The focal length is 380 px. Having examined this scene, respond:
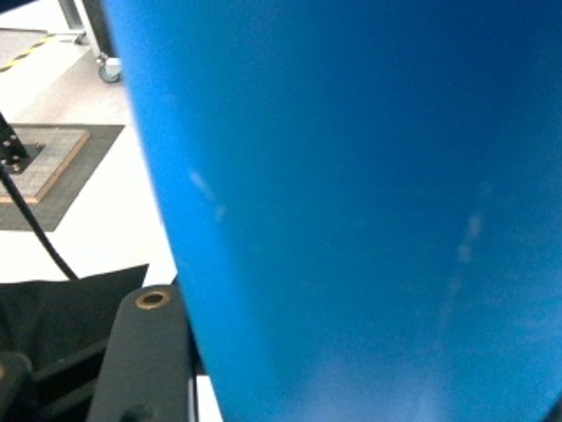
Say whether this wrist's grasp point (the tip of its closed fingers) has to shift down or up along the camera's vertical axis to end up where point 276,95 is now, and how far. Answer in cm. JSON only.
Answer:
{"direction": "up", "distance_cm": 2.1}

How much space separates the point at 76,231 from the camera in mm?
1235

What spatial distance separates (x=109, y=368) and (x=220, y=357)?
0.062ft

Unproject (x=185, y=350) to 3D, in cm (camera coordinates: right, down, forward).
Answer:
(-1.8, 2.6, 7.1)

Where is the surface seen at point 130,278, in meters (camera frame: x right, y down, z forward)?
(-0.143, 0.065, 0.370)

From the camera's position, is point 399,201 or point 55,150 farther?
point 55,150

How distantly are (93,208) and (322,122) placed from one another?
1416mm

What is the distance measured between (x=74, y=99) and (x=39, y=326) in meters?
1.90

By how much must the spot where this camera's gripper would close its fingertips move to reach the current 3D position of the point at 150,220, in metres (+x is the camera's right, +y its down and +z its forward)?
(-0.434, 0.023, 1.138)

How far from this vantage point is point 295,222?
0.161 ft

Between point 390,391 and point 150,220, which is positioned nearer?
point 390,391

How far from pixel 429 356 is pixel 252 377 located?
31 mm

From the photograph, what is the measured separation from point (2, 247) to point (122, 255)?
0.39 m

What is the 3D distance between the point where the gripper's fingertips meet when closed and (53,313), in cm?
31.1

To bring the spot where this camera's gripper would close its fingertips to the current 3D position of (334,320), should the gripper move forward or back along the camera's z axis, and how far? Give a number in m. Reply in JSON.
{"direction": "back", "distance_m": 0.054}

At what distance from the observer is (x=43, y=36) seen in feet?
8.75

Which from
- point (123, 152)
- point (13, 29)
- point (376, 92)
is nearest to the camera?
point (376, 92)

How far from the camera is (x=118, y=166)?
1.48 metres

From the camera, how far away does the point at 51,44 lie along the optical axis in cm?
249.8

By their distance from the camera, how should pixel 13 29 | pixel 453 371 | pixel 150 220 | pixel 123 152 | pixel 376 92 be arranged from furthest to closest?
pixel 13 29
pixel 123 152
pixel 150 220
pixel 453 371
pixel 376 92

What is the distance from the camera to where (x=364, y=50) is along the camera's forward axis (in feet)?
0.12

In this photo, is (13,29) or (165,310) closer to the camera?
(165,310)

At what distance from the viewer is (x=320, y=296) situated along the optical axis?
0.06 m

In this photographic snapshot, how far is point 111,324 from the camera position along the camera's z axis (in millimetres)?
331

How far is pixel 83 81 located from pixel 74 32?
0.90 metres

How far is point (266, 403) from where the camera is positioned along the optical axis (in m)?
0.07

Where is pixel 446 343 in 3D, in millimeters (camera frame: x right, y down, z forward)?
(26, 21, 58)
